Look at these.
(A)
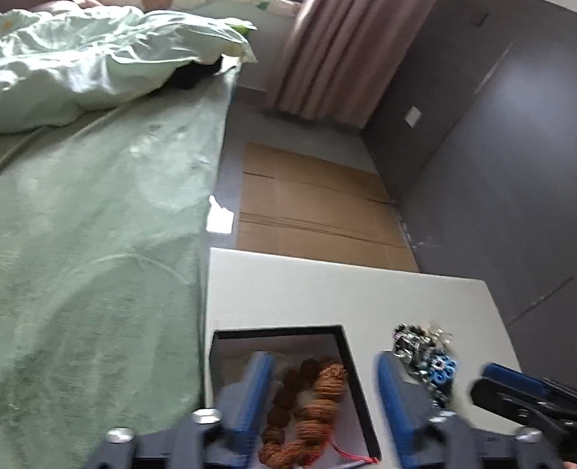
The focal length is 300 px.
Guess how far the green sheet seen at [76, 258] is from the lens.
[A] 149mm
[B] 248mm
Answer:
[B] 248mm
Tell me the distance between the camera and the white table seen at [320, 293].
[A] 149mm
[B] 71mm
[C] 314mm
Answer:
[C] 314mm
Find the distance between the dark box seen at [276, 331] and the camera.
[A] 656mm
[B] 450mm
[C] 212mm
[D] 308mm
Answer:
[C] 212mm
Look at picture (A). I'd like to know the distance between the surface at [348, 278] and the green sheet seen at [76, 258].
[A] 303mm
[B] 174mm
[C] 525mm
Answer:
[A] 303mm
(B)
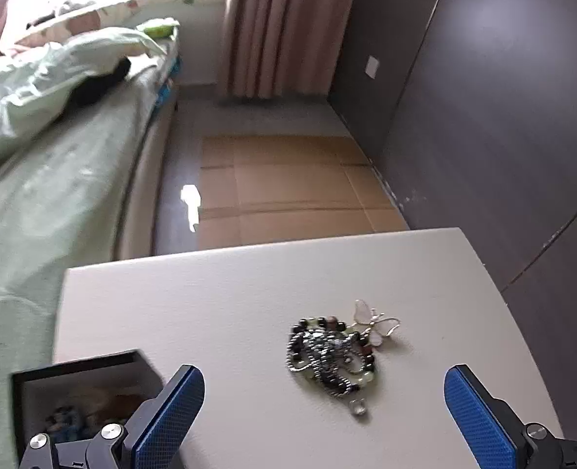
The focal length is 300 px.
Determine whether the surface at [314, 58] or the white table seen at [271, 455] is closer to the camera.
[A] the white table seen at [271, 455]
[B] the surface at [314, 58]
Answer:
[A] the white table seen at [271, 455]
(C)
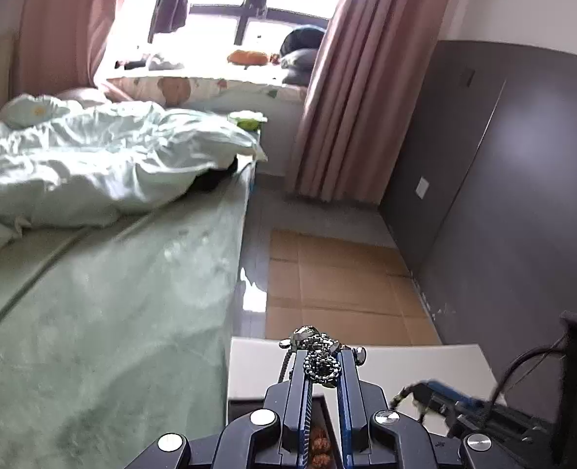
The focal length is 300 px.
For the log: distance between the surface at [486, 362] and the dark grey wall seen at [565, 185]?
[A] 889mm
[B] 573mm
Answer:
[B] 573mm
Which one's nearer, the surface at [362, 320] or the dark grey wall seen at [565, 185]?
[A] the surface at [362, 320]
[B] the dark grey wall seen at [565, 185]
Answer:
[B] the dark grey wall seen at [565, 185]
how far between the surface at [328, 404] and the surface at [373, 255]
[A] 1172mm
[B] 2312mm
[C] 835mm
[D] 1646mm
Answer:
[A] 1172mm
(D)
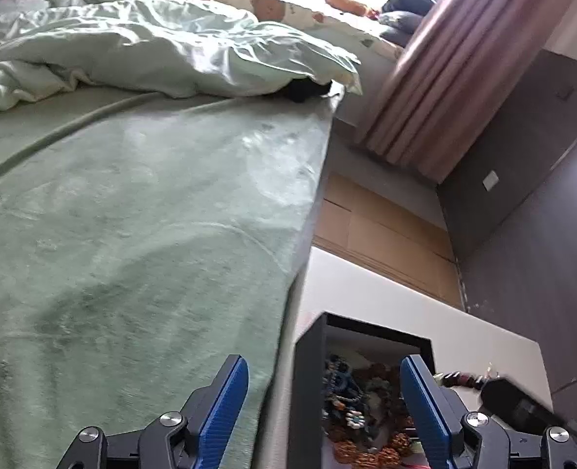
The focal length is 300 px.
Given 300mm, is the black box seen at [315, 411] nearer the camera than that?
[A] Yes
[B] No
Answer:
[A] Yes
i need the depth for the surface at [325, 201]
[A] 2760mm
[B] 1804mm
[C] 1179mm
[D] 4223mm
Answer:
[C] 1179mm
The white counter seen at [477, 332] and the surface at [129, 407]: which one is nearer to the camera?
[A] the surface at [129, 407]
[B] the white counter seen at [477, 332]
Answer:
[A] the surface at [129, 407]
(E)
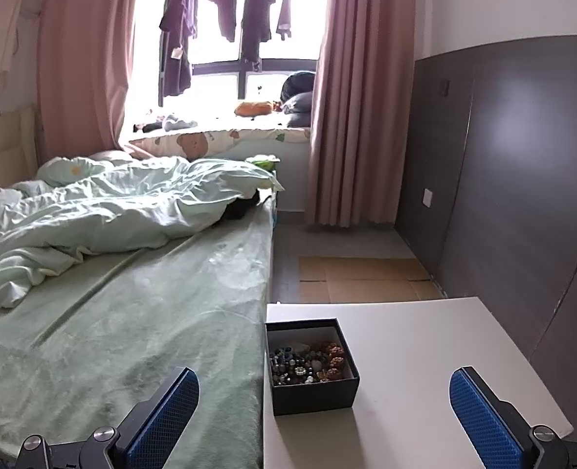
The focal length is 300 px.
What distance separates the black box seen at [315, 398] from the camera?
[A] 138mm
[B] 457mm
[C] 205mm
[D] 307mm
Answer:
[D] 307mm
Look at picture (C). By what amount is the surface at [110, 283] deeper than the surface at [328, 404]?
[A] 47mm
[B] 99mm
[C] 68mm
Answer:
[B] 99mm
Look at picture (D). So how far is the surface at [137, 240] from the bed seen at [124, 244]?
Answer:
12mm.
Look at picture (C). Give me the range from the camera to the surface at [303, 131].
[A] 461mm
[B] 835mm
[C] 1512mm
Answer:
[C] 1512mm
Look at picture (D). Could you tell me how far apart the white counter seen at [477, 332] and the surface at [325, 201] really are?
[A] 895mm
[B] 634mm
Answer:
[A] 895mm
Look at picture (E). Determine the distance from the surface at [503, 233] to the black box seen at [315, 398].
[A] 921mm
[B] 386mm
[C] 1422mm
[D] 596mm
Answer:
[A] 921mm
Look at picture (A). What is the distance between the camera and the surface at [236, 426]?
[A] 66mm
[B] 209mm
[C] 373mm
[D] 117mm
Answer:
[A] 66mm
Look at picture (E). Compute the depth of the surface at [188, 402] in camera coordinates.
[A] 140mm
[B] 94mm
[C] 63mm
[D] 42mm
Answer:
[B] 94mm
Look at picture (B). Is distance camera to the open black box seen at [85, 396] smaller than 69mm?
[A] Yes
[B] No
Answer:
[B] No
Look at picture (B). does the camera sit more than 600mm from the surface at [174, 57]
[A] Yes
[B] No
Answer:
[A] Yes
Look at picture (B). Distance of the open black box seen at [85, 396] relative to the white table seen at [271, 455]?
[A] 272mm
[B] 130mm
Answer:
[B] 130mm
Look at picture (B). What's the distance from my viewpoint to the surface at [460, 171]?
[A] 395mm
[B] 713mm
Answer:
[B] 713mm
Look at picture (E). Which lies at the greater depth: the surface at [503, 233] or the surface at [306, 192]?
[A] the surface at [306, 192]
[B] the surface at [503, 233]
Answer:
[A] the surface at [306, 192]
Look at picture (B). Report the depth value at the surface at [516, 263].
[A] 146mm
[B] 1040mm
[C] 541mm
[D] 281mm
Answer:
[C] 541mm
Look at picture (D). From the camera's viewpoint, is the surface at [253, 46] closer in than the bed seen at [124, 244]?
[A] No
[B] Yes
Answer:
[A] No
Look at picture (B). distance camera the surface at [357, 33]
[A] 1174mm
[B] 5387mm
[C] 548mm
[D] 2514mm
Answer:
[A] 1174mm
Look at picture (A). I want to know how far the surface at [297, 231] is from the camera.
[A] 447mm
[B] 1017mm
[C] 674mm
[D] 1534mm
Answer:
[B] 1017mm
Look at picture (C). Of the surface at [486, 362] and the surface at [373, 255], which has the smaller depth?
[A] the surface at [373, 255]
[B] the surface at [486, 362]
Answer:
[B] the surface at [486, 362]
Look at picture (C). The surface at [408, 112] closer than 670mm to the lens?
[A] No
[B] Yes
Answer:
[A] No
